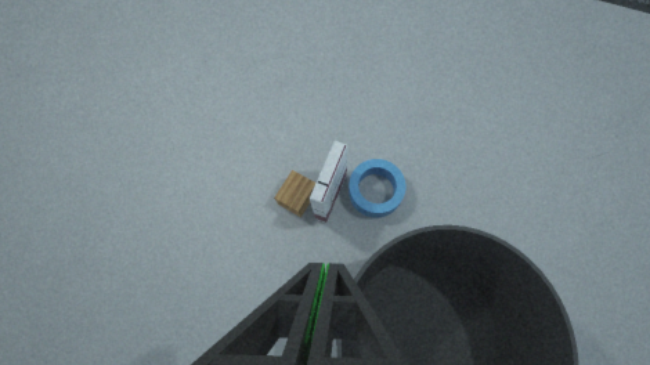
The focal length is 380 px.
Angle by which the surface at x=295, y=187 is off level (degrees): 0°
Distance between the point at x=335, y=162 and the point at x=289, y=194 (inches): 2.4 inches
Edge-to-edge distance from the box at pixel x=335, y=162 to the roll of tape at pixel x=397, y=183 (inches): 0.2 inches
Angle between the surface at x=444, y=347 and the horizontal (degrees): 0°
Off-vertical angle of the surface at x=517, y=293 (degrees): 3°
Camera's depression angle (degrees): 72°
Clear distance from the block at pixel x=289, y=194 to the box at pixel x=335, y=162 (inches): 0.3 inches
